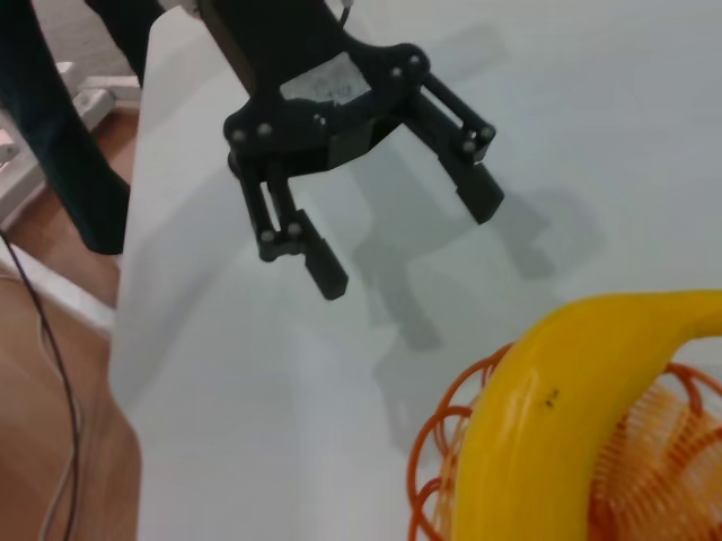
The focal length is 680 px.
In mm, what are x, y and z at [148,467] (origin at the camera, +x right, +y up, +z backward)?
(-104, -92, -324)

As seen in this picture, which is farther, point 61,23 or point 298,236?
point 61,23

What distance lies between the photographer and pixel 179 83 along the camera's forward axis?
54.0 cm

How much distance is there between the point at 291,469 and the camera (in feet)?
0.999

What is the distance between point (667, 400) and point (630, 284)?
0.255ft

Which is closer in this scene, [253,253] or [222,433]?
[222,433]

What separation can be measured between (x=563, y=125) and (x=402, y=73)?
16.6cm

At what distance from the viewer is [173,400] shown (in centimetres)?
34.5

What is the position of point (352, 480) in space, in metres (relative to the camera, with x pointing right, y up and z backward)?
(-0.007, -0.090, -0.294)

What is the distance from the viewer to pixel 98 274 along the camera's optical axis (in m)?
1.627

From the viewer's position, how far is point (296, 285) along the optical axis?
0.373 m

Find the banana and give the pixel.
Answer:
[540,395]

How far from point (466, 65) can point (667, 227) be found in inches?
7.40

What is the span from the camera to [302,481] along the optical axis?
11.80 inches

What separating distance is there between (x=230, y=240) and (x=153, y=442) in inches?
5.11

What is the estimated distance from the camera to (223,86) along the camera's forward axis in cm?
52.2

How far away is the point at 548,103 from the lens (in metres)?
0.416

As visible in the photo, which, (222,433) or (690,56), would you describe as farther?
(690,56)
